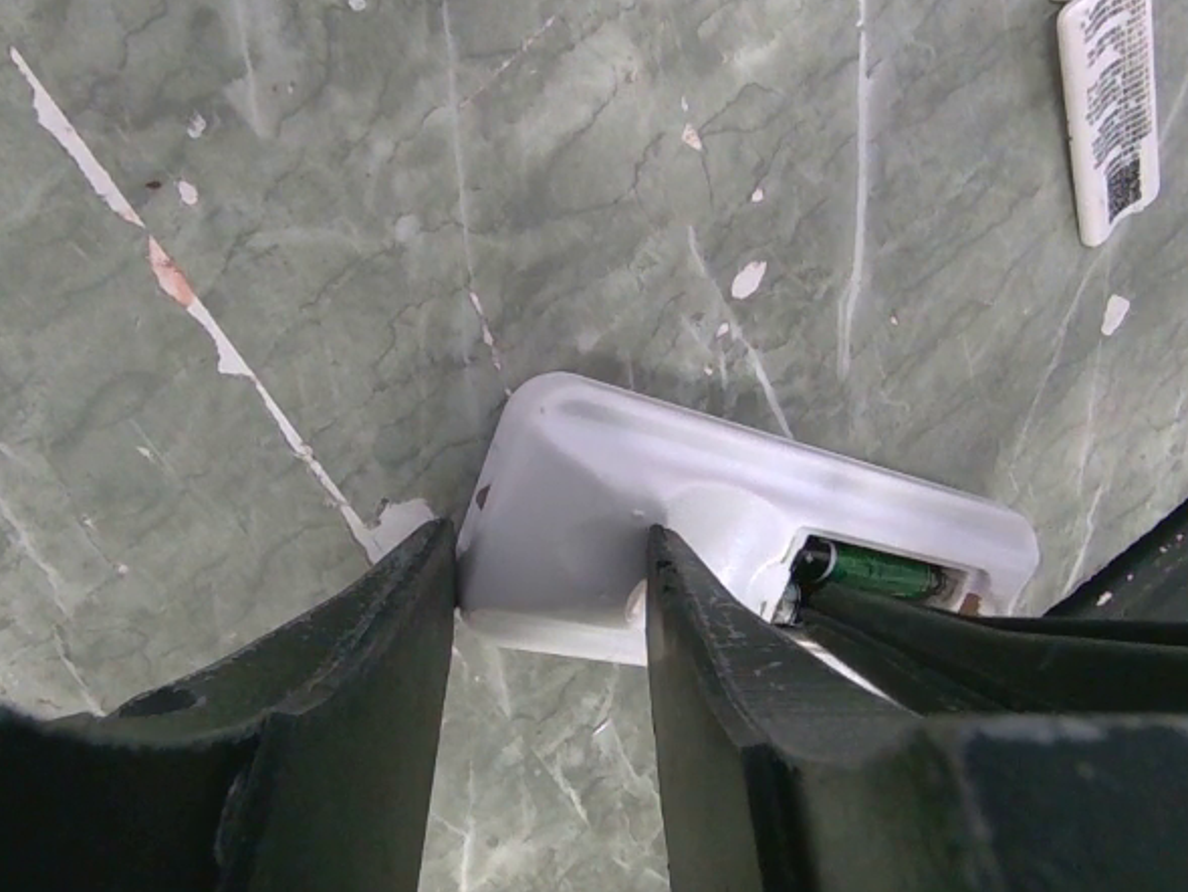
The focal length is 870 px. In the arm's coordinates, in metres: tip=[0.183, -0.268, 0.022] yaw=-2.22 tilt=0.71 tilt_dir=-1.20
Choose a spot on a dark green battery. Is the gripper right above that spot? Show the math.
Dark green battery: at (848, 566)
Spot straight below the gripper: (551, 543)
Offset right in the picture ≈ 0.061 m
Offset up in the picture ≈ -0.013 m
Picture right, in the arm's axes = (cos(yaw), sin(yaw)) = (cos(-2.22), sin(-2.22)) = (-0.605, -0.797)
Picture up, in the arm's axes = (-sin(yaw), cos(yaw)) = (0.797, -0.605)
Move = offset right * picture right + offset up * picture up = 0.061 * (-0.605, -0.797) + (-0.013) * (0.797, -0.605) = (-0.047, -0.041) m
Goal = tip + move = (0.183, -0.268) + (-0.047, -0.041) = (0.136, -0.309) m
Distance to move = sqrt((-0.047)^2 + (-0.041)^2) = 0.062 m
Lined up (within 0.02 m)? 0.062 >= 0.02, so no
